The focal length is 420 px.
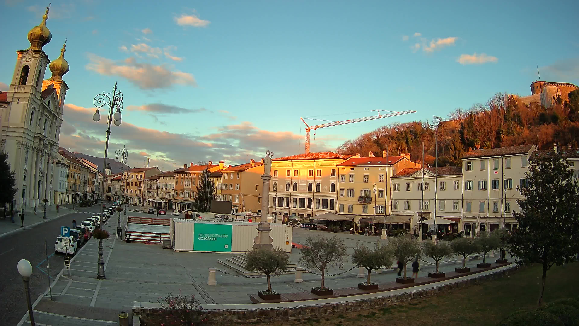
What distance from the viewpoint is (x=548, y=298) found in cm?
1716

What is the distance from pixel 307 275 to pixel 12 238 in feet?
77.6

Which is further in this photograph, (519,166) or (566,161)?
(519,166)

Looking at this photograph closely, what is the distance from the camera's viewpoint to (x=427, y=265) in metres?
28.6

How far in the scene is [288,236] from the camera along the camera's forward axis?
113 feet

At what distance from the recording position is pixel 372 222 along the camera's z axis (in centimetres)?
5753

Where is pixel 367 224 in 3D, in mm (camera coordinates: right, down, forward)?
(11859, 9371, 63250)

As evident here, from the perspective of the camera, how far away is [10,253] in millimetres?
24469

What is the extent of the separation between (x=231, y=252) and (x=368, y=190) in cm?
3740

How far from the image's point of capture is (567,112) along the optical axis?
240ft

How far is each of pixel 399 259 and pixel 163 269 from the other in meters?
13.4

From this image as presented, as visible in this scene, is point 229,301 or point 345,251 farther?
point 345,251

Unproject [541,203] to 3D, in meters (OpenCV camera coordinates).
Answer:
(10.11, 1.64, 16.75)

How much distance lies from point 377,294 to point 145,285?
10639 millimetres

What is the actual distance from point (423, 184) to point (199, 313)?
146 ft

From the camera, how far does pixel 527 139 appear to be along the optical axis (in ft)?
222

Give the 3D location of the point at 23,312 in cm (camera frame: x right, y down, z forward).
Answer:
(-873, 489, 1370)

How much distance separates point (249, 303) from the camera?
50.5ft

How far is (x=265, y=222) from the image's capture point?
25.2 meters

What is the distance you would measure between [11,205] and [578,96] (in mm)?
86276

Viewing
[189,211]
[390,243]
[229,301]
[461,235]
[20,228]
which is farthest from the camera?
[189,211]

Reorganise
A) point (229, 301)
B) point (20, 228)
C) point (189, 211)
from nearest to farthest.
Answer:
point (229, 301) → point (20, 228) → point (189, 211)

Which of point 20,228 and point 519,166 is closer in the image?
point 20,228
